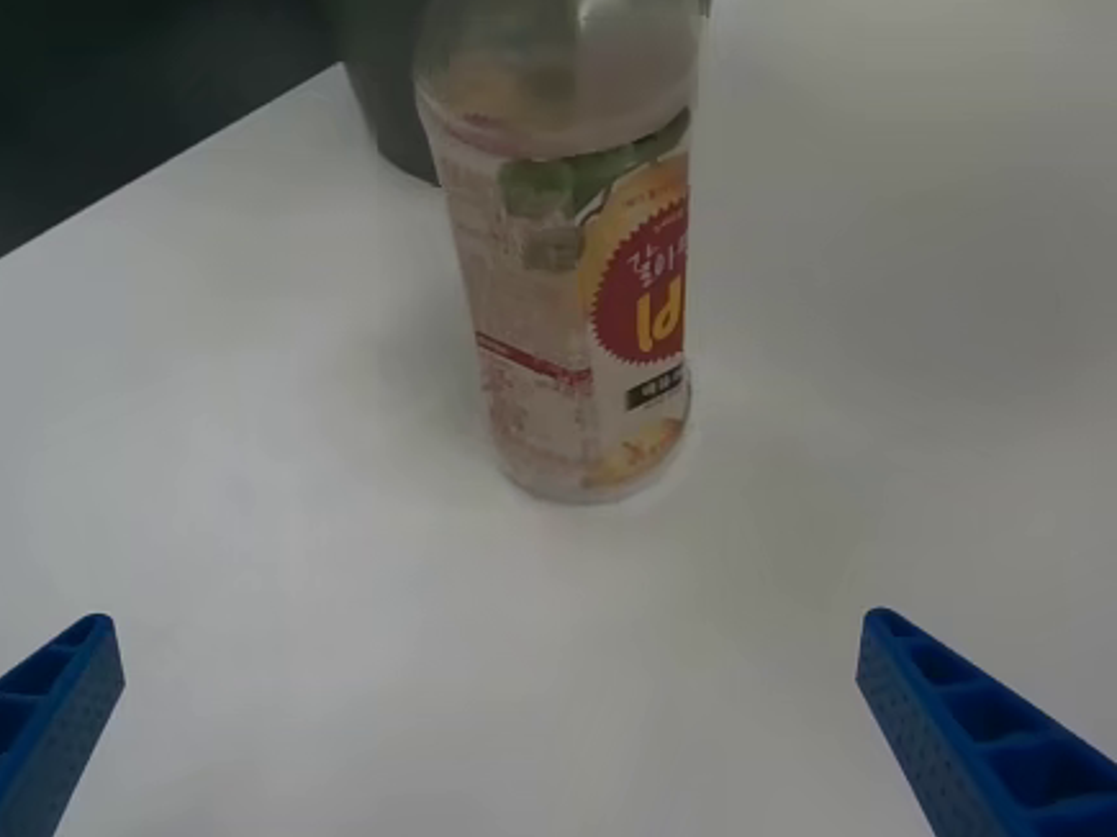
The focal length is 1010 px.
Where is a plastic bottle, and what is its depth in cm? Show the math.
Position in the image: (558, 68)
Opposite edges: (418, 102), (688, 110)
Size in pixels = sqrt((688 - 418)^2 + (110 - 102)^2) = 270 px
Actual size: about 6.0 cm
Depth = focal length * actual size / size in pixels = 1010 * 6.0 / 270 = 22.4 cm
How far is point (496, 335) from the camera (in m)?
0.278
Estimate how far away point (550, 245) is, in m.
0.237
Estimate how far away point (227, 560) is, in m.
0.327
